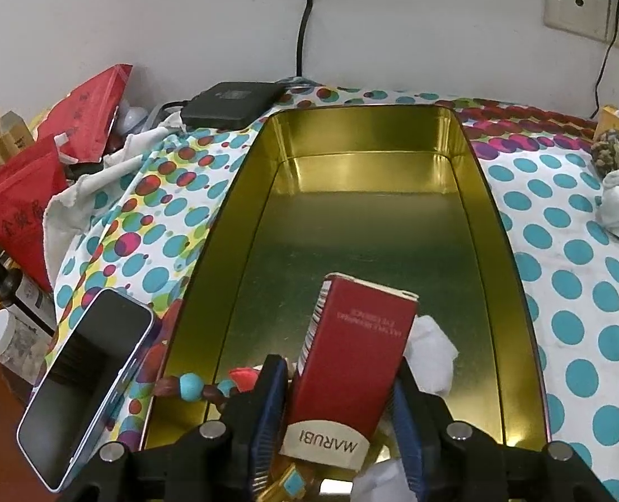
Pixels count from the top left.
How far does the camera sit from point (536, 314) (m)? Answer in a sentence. The distance between the camera and point (536, 314) comes out to 0.176 m.
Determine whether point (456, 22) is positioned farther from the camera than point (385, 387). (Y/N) Y
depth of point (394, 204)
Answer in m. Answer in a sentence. Relative to the camera, point (394, 204) sits at a depth of 0.253 m.
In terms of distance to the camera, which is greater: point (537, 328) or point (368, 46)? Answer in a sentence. Between point (368, 46) and point (537, 328), the one that lies farther from the camera is point (368, 46).
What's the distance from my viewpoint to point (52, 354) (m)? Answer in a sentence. The estimated depth of point (52, 354) from the camera is 0.216 m.
